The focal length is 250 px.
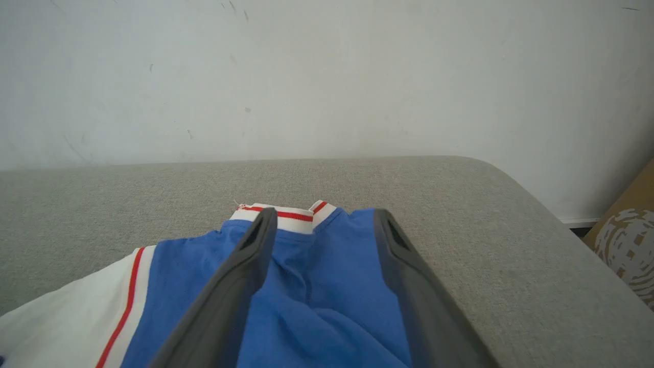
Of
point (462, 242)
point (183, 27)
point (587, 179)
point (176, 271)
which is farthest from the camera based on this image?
point (587, 179)

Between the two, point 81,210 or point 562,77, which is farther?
point 562,77

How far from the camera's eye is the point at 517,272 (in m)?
0.226

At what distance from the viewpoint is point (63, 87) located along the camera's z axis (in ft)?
1.426

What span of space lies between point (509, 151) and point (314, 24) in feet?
1.560

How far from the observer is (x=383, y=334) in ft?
0.538

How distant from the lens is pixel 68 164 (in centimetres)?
53.4

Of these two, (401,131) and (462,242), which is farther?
(401,131)

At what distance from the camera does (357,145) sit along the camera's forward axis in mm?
520

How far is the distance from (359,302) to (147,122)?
51.5 cm

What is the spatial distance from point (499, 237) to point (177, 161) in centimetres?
57.8

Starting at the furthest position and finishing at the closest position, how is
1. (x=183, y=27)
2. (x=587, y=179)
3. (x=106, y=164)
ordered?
(x=587, y=179)
(x=106, y=164)
(x=183, y=27)

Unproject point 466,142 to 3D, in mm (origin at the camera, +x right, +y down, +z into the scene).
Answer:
(298, -82, 520)

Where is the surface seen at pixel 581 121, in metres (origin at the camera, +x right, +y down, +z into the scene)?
(0.531, -0.126, 0.493)

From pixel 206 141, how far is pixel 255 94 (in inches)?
5.83

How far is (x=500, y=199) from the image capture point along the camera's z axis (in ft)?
1.063

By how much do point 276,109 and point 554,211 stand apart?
0.754 metres

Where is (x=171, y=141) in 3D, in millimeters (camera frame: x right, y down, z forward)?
(-307, -82, 507)

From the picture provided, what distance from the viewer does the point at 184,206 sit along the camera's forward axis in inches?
11.52

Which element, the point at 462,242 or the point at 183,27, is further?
the point at 183,27

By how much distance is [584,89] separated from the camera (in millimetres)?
452

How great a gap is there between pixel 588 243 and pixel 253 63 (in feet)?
2.920

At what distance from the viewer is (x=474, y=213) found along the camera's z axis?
0.294m
